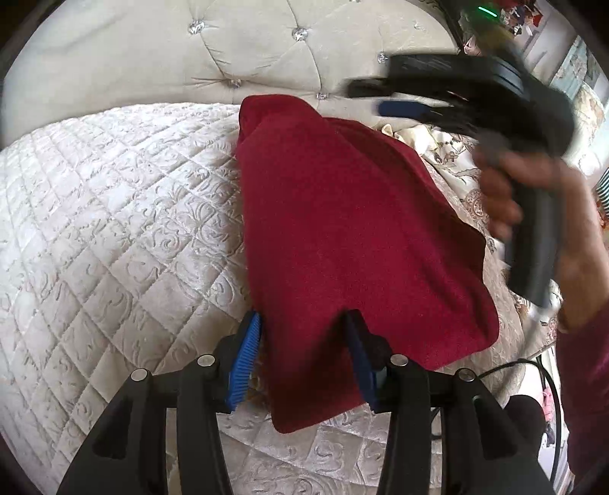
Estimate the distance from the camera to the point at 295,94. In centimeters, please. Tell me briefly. 32.8 cm from the camera.
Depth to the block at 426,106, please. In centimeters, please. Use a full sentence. I'd need a view that shows the block, and this one doesn't.
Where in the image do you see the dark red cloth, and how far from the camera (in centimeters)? 350,229, 14.2 cm
